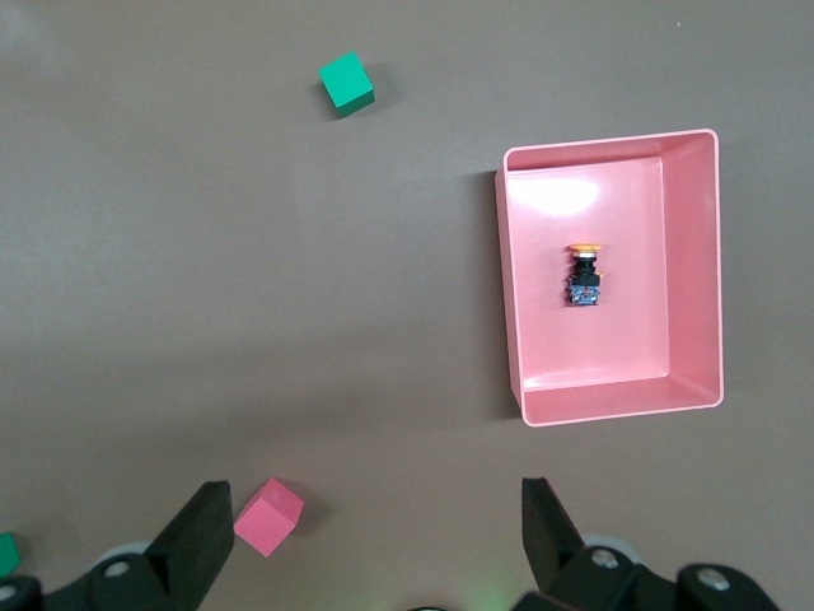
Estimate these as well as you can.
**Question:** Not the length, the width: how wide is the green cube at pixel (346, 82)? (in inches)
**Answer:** 1.9 inches.

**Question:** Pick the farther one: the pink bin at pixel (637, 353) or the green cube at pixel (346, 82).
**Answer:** The pink bin.

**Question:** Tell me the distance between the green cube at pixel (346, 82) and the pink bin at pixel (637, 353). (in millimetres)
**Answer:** 515 millimetres.

